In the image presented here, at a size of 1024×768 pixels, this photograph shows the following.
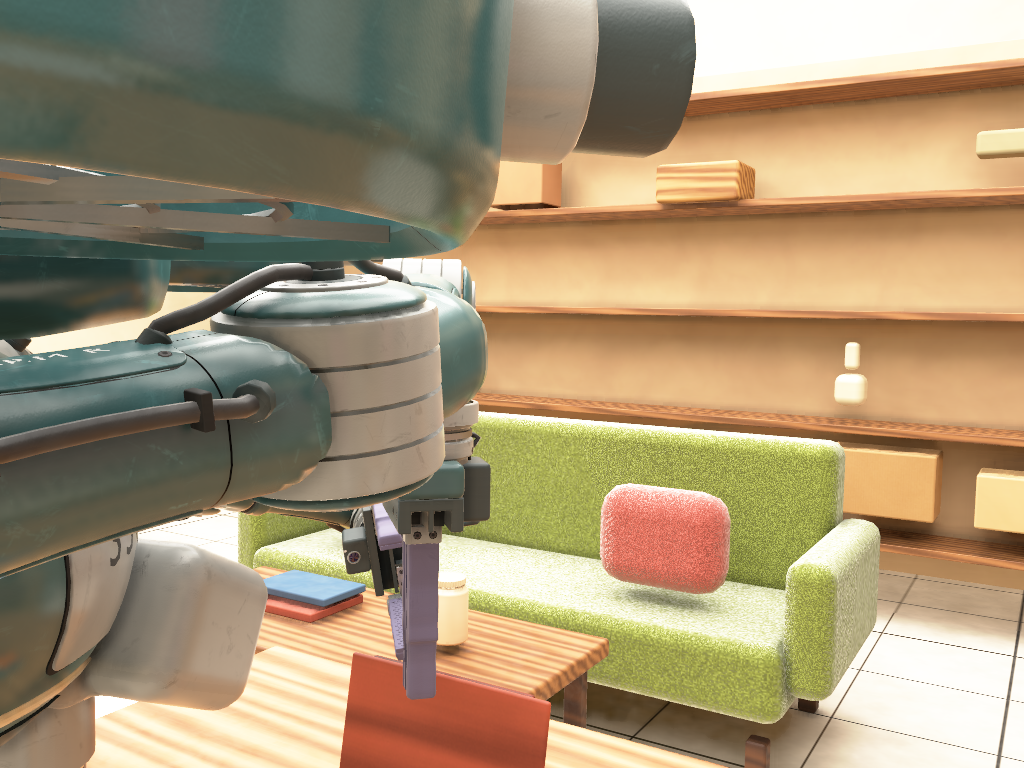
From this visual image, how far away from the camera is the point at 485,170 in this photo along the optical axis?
5.55 inches

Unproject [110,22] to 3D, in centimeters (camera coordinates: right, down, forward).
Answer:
(-3.4, -3.0, 7.8)

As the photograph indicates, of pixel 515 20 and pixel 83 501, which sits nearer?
pixel 515 20

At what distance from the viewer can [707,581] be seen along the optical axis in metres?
2.806

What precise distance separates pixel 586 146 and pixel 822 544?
2.745 m

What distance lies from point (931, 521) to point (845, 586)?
1542 millimetres

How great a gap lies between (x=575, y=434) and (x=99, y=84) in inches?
133.58

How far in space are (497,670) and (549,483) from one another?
1364mm

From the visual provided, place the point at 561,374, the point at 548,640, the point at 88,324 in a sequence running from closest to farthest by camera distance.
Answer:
the point at 88,324 → the point at 548,640 → the point at 561,374

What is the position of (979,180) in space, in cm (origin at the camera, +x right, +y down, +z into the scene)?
(202.4, -88.1, 404.1)

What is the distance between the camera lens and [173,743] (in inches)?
45.89

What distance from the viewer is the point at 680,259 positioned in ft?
15.581

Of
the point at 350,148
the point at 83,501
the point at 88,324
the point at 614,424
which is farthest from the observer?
the point at 614,424

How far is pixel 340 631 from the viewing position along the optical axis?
2.448 metres

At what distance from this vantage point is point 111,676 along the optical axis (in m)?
0.397

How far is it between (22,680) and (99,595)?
0.042 m

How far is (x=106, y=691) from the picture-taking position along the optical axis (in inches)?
15.84

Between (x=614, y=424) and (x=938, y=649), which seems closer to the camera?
(x=614, y=424)

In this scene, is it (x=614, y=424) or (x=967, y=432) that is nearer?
(x=614, y=424)

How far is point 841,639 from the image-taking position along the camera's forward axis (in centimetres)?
256.8

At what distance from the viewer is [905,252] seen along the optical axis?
4.207 meters

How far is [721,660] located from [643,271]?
2.644m

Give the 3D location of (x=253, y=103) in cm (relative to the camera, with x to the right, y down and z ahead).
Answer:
(-2.5, -2.7, 9.1)
